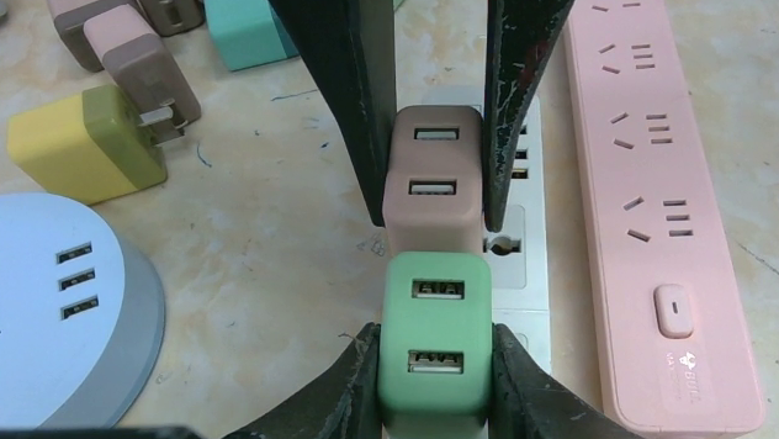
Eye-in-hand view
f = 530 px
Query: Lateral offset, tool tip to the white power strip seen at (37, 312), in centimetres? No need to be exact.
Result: left by 14 centimetres
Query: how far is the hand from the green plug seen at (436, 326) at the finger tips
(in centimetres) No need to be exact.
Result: around 3 centimetres
